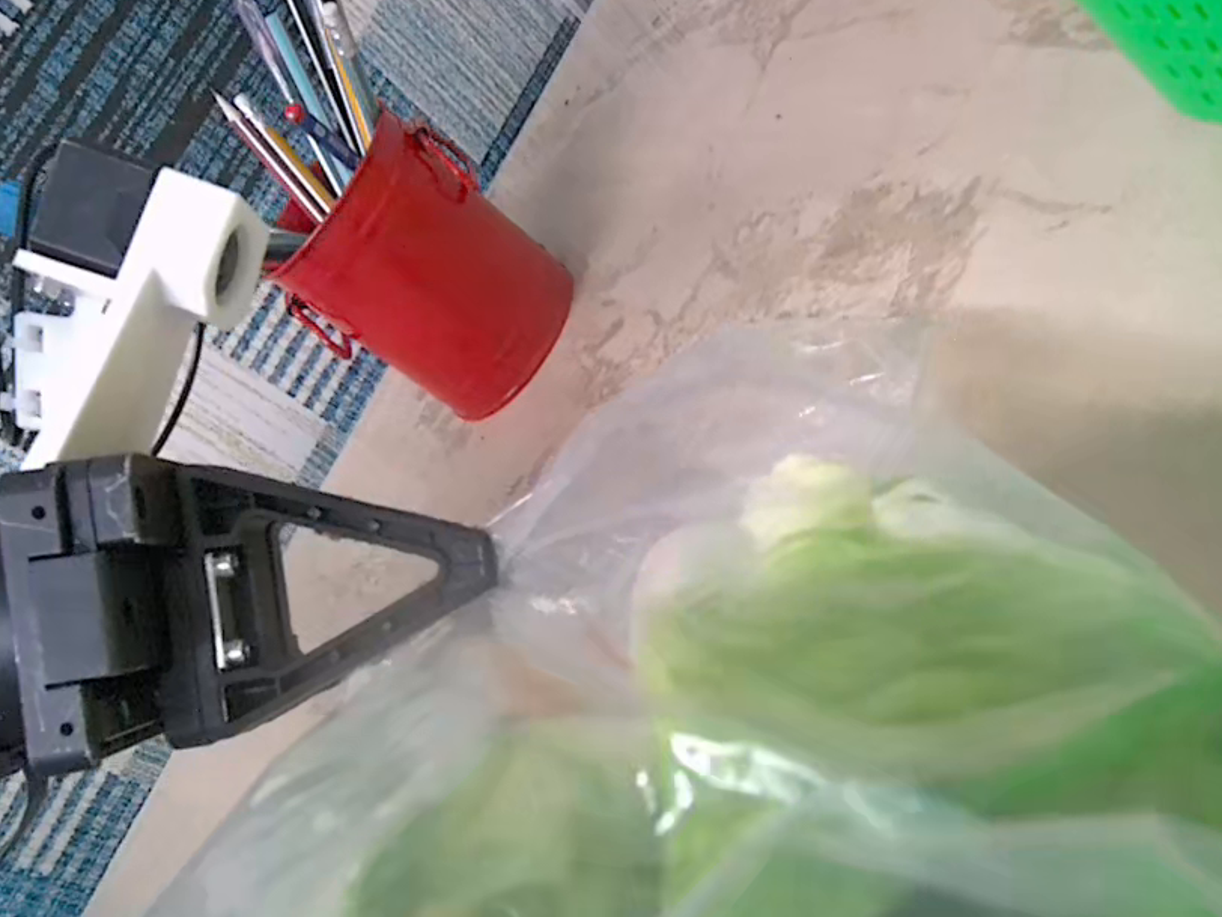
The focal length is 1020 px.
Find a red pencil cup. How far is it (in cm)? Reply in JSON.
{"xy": [416, 267], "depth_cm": 45.6}
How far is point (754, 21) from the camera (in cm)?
51.2
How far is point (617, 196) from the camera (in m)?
0.530
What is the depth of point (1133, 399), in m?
0.261
